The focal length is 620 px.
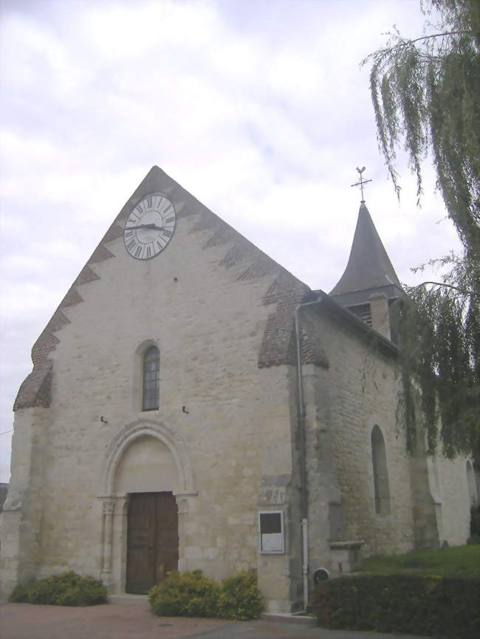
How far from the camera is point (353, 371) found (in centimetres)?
1499

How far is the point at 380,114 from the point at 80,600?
11034 millimetres

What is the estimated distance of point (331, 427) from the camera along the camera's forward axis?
1272cm

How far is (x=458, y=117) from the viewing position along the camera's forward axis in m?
8.89

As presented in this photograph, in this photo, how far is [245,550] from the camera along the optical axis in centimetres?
1177

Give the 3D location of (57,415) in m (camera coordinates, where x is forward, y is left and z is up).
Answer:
(15.48, 4.53, -2.39)

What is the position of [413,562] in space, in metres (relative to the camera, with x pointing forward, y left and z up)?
(12.46, -3.46, -4.86)

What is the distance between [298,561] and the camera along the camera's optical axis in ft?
36.1

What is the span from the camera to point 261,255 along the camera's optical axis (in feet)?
44.3

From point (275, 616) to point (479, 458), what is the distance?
426cm

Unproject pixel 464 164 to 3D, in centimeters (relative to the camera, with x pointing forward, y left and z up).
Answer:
(912, -329, 227)

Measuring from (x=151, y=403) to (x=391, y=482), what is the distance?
20.9ft

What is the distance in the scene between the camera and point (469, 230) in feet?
29.8

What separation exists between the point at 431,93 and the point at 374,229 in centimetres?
1605

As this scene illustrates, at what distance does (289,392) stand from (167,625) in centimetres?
453

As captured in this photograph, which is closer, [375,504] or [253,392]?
[253,392]

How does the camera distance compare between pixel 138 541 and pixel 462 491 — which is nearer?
pixel 138 541

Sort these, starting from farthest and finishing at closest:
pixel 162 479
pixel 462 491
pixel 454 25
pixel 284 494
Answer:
1. pixel 462 491
2. pixel 162 479
3. pixel 284 494
4. pixel 454 25

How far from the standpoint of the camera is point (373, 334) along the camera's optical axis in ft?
46.4

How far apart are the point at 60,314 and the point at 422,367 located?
1006 centimetres

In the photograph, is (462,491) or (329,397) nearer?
(329,397)

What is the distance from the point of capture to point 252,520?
11.9 meters

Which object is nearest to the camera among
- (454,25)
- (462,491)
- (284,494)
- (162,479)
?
(454,25)
